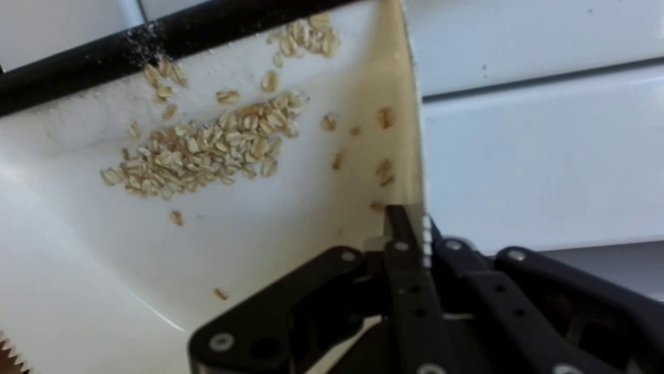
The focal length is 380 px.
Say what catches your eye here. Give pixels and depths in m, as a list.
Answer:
- dustpan [259, 228]: 0.186 m

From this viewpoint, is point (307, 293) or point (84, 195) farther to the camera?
point (84, 195)

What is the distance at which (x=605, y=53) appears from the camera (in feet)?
0.525

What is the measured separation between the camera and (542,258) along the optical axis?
0.392ft

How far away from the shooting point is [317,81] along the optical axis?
0.156 meters

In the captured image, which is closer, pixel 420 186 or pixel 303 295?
pixel 303 295

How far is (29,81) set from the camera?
0.527 ft

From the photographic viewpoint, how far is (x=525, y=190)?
188 millimetres

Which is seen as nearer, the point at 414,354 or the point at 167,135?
the point at 414,354

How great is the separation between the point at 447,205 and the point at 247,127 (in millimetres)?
108

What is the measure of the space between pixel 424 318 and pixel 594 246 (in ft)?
0.514

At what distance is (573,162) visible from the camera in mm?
179

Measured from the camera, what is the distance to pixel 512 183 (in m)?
0.187

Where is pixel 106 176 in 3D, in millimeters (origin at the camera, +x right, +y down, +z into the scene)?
(-109, -5, 182)

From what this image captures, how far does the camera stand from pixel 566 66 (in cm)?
16.4

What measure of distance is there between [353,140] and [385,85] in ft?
0.087

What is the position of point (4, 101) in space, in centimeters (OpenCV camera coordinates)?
(-14.3, -3.8, 16.5)
